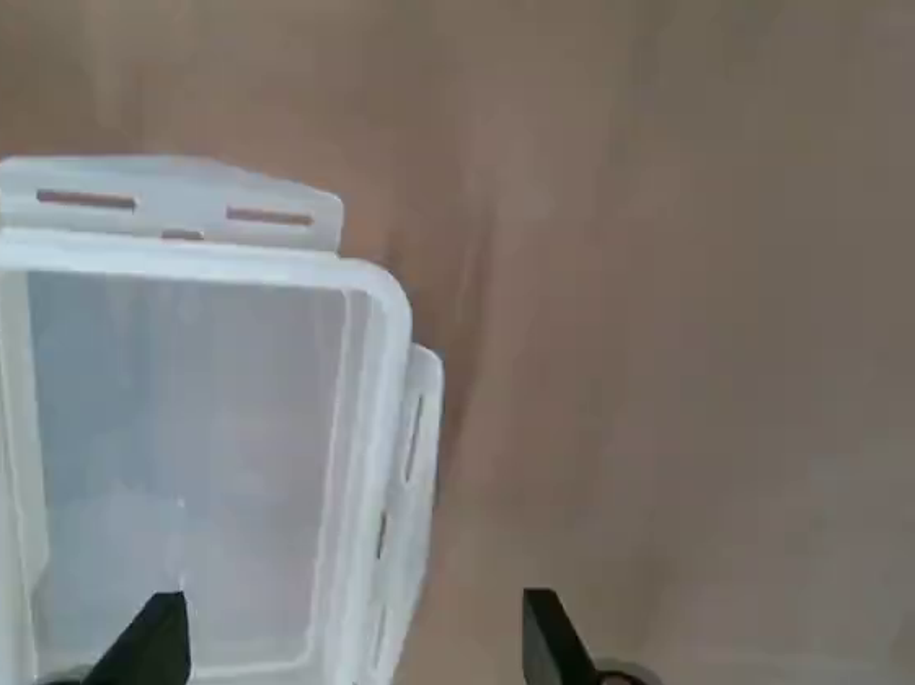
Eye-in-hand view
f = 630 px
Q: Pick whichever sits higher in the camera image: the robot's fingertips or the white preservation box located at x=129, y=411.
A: the white preservation box located at x=129, y=411
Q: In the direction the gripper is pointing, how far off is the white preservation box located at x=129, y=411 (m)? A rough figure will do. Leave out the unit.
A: 0.15
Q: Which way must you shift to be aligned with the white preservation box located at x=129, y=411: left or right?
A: left
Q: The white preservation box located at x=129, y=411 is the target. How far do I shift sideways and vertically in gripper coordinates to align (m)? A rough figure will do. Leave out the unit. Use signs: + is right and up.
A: [-0.12, 0.02]
